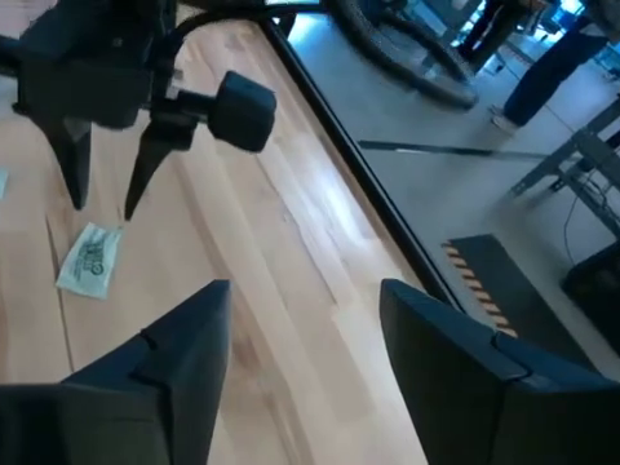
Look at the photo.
- Using depth, how far is point (517, 27) from point (92, 20) (millimetres)? Just the number.
= 4110
- Point (443, 167) and point (144, 336): distance (millimetres)? Just the number.
= 2855
- Tell me how far it is between point (503, 249) and point (457, 426). Use millimetres. Just the number.
= 2560
- At what distance from the camera does point (457, 426) appear (millimetres)? Just the number.
= 74
- Please identify which of point (144, 336) and point (503, 249) is nearest the camera.
= point (144, 336)
